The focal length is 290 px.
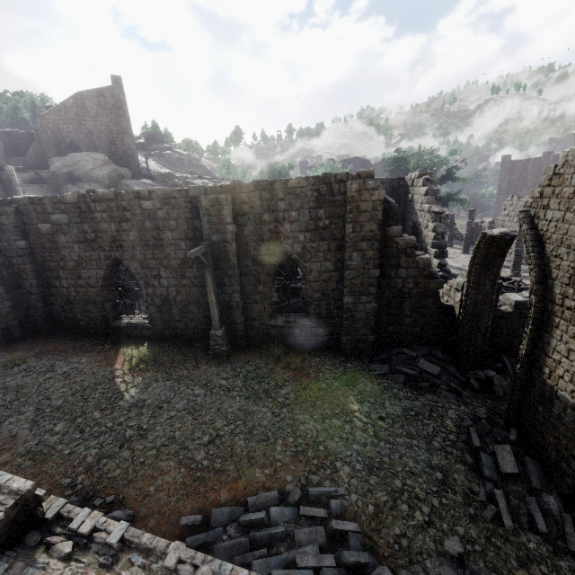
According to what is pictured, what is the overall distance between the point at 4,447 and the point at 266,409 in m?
7.10

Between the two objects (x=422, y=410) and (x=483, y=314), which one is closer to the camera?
(x=422, y=410)

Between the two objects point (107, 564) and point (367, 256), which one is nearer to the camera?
point (107, 564)

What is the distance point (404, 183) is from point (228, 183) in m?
12.6

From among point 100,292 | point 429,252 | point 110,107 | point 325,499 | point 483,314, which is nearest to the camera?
point 325,499

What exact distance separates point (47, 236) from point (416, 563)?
16830 millimetres

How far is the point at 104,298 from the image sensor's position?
1321 centimetres

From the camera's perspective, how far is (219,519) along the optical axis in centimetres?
621

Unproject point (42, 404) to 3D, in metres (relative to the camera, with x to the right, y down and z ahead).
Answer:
(-7.94, 3.80, 9.32)

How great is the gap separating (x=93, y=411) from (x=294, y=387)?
642 centimetres

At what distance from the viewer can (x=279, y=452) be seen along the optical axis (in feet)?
25.5

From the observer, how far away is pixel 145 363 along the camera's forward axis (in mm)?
11492

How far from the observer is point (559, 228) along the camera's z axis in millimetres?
6492

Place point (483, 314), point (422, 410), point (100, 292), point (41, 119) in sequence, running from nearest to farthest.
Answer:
1. point (422, 410)
2. point (483, 314)
3. point (100, 292)
4. point (41, 119)

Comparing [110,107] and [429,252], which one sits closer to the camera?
[429,252]

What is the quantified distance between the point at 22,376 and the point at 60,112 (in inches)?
1616

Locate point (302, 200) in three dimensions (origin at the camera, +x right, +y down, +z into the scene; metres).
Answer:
(0.56, -3.27, 10.83)

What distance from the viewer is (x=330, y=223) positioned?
10984 mm

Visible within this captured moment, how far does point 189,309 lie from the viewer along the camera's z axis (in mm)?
12969

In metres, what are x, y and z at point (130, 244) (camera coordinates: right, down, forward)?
(-6.74, -1.84, 12.37)

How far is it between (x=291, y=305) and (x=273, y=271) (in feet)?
17.6

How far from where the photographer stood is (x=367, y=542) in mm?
5996

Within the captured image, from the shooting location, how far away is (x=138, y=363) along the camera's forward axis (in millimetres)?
11391
